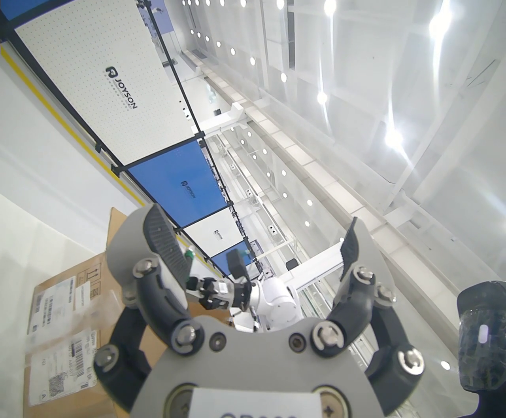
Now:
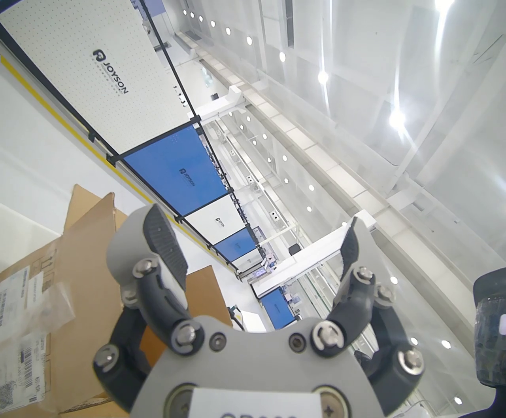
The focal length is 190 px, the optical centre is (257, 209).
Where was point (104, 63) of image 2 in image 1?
[115, 79]
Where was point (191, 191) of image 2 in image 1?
[191, 203]
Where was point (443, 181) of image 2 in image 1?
[439, 199]
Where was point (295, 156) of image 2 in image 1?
[294, 171]
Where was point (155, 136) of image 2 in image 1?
[160, 149]
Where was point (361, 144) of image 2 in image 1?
[358, 162]
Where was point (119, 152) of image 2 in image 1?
[124, 164]
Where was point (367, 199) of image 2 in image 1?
[365, 215]
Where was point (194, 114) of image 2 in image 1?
[198, 130]
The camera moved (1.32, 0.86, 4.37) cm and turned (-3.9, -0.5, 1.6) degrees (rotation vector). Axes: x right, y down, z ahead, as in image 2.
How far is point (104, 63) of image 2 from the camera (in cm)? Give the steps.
Same point in image 1: (115, 79)
Lens distortion: too large to triangulate
Estimated depth ≈ 159.8 cm
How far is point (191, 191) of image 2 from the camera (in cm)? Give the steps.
Same point in image 1: (191, 203)
Lens distortion: small
With the camera's turn undone = (191, 203) rotated by (3.9, 0.5, -1.6) degrees = (192, 192)
Shift in x = 192 − 191 = 1 px, too small to triangulate
Estimated depth ≈ 316.7 cm
